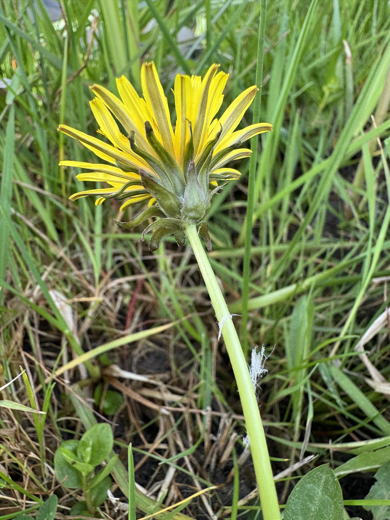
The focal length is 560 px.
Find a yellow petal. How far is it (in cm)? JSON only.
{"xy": [157, 104], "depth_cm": 10.8}
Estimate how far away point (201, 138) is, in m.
0.113
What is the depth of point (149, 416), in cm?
16.2
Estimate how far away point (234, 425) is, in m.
0.152
